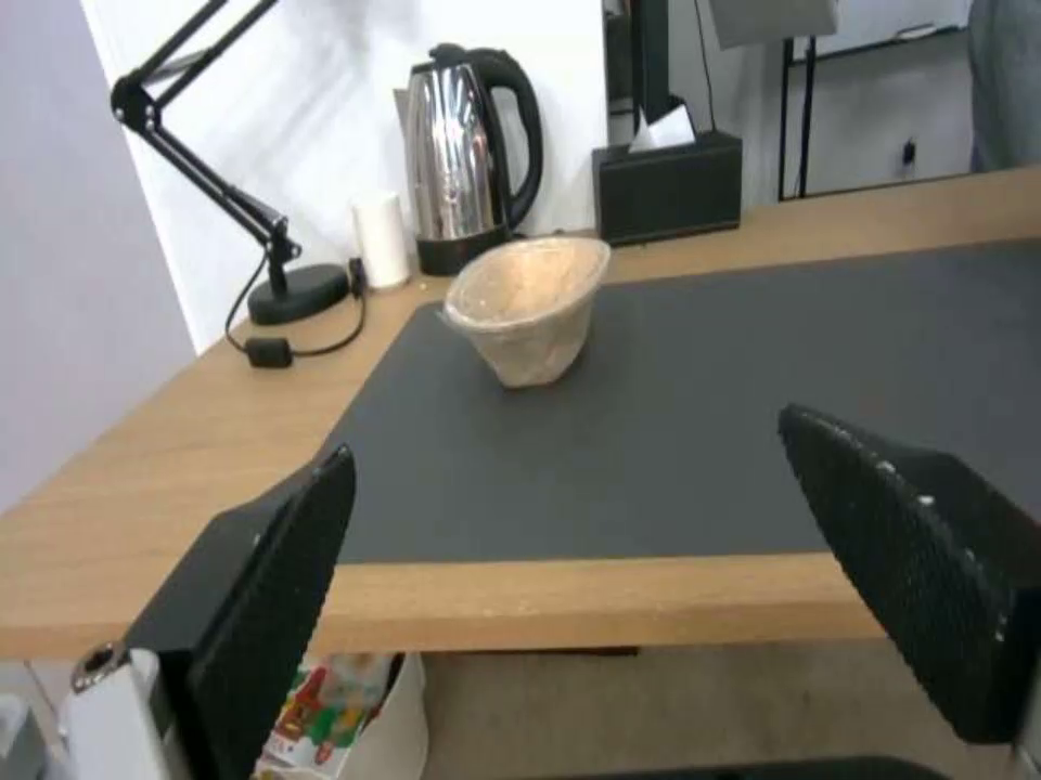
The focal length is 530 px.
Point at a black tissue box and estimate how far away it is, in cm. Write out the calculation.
Position in the image: (681, 191)
Endpoints: (594, 199), (740, 177)
Apparent size = sqrt((740 - 594)^2 + (199 - 177)^2) = 148 px
Actual size: about 20.5 cm
Depth = focal length * actual size / apparent size = 530 * 20.5 / 148 = 73.4 cm
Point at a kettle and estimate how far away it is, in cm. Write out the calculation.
Position in the image: (467, 212)
Endpoints: (407, 162), (542, 153)
Apparent size = sqrt((542 - 407)^2 + (162 - 153)^2) = 135 px
Actual size: about 19.9 cm
Depth = focal length * actual size / apparent size = 530 * 19.9 / 135 = 78.1 cm
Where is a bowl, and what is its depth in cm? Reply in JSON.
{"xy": [511, 299], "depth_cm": 55.5}
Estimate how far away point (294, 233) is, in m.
0.957
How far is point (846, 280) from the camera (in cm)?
55.3
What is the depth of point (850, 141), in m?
2.566
